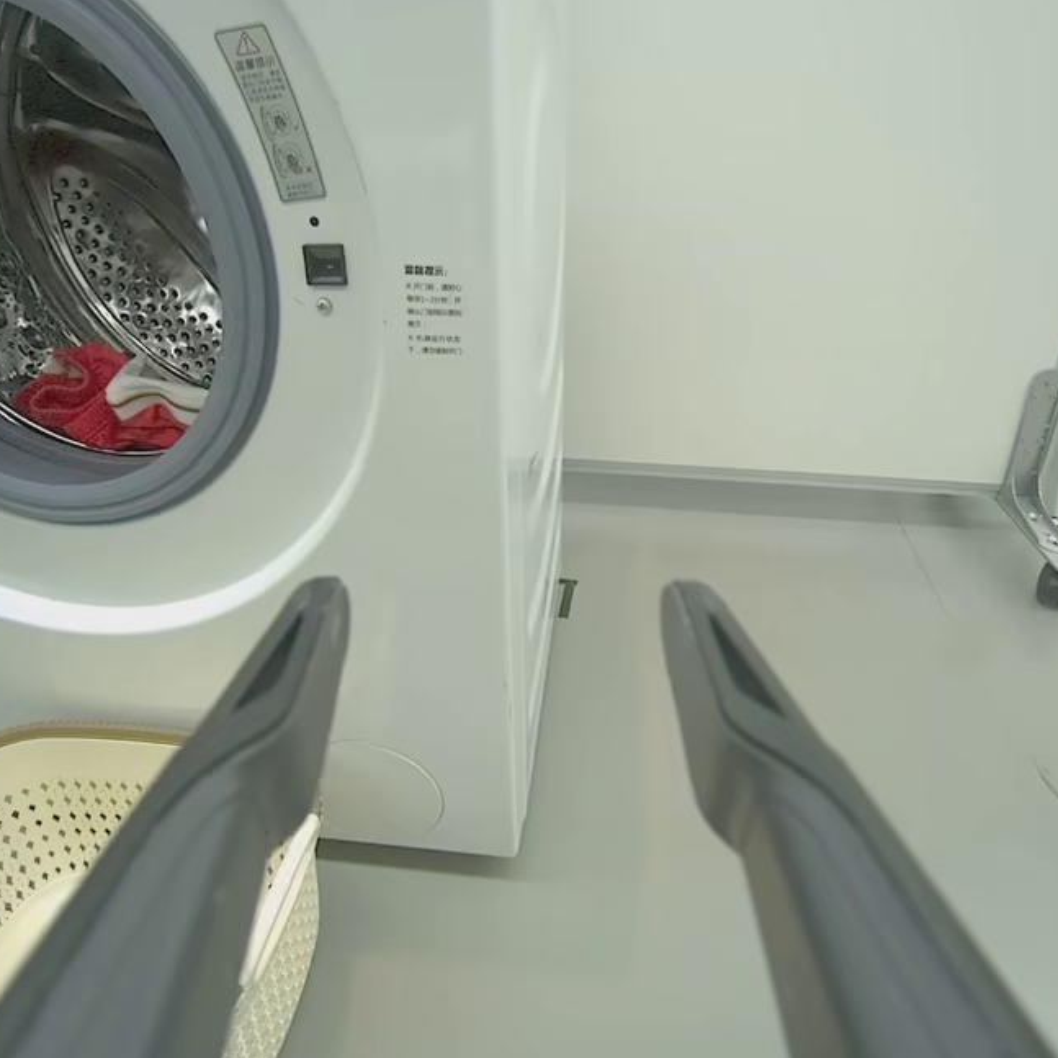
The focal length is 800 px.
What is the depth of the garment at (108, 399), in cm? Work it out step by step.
True size ≈ 6.6 cm
Edge pixels: (88, 445), (128, 358)
Size in the image = sqrt((128 - 88)^2 + (445 - 358)^2) = 96 px
Depth = focal length * true size / size in the image = 800 * 6.6 / 96 = 55.0 cm
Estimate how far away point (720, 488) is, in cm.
117.1
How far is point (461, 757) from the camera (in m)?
0.545
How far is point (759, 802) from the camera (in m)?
0.081
